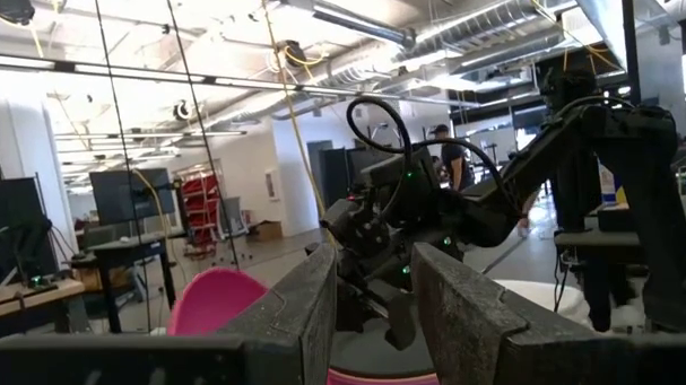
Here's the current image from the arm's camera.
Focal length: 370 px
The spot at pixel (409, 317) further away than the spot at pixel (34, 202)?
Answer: No.
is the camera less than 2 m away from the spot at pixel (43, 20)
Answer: No.
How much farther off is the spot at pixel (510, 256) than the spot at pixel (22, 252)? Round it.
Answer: 1.5 m.
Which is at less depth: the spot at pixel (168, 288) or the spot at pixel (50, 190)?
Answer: The spot at pixel (168, 288).
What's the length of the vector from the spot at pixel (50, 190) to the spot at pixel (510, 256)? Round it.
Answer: 4.8 m.
